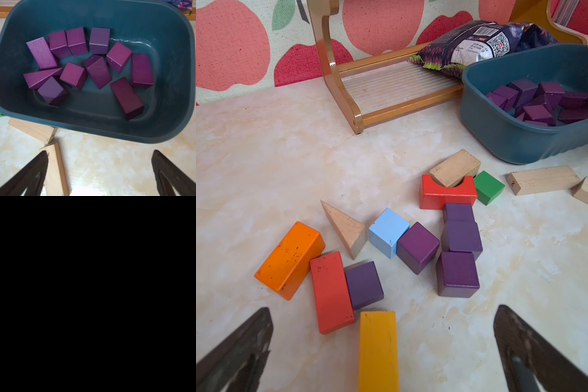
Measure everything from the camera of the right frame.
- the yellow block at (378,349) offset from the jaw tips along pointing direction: 36 mm.
